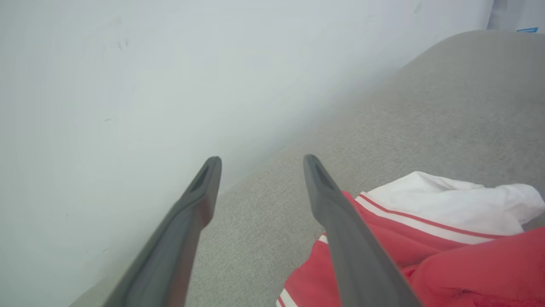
Camera distance of point (x=437, y=186)? In meters, please.
0.243
Camera distance of point (x=267, y=178)? In meters, please.
0.357
Camera distance of point (x=299, y=97)? In meters, please.
0.556
Camera distance of point (x=365, y=169)? In meters, please.
0.296
Camera distance of point (x=375, y=279)? In meters, please.
0.052
